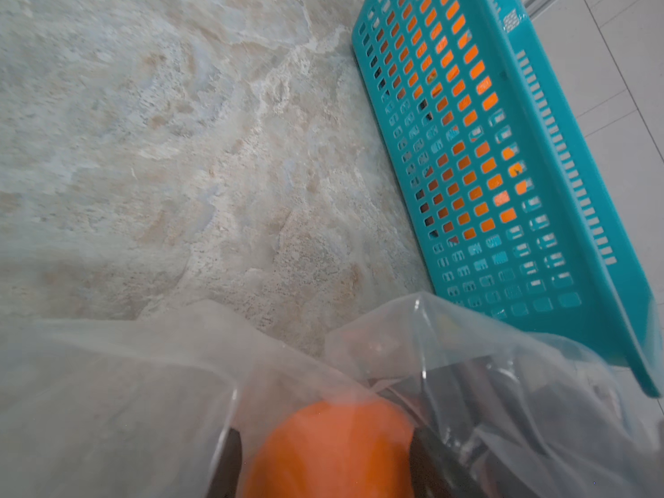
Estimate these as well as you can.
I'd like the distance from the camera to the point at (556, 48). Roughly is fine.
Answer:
Approximately 58cm.
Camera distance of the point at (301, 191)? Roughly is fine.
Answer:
About 18cm from the camera.
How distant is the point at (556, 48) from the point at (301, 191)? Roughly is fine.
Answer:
Straight line: 66cm.
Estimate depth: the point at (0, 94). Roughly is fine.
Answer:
About 10cm.
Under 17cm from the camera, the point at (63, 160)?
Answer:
yes
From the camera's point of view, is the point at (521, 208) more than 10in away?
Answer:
no
